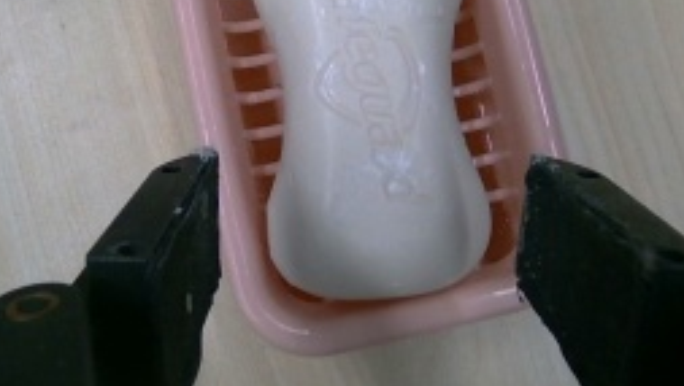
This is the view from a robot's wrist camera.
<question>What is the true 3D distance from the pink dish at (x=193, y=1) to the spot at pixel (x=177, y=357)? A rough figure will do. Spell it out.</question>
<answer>Nine centimetres.</answer>
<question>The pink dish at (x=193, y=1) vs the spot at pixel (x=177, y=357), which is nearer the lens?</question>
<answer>The spot at pixel (x=177, y=357).</answer>
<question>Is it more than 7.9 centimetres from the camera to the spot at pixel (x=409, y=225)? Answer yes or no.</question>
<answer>Yes.</answer>
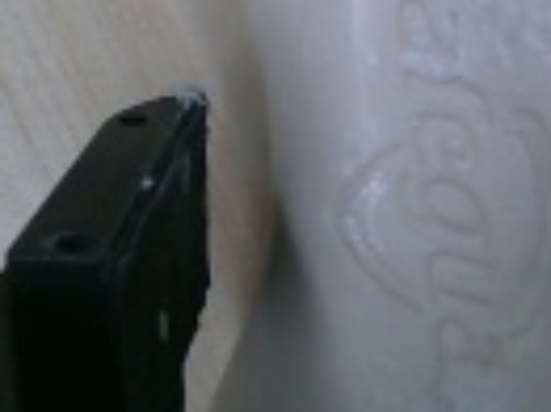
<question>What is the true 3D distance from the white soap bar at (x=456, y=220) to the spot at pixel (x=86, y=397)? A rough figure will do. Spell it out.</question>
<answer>Four centimetres.</answer>
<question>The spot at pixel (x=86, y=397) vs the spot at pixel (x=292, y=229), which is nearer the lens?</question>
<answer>The spot at pixel (x=86, y=397).</answer>
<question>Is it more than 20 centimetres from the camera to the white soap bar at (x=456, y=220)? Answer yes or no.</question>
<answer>No.</answer>
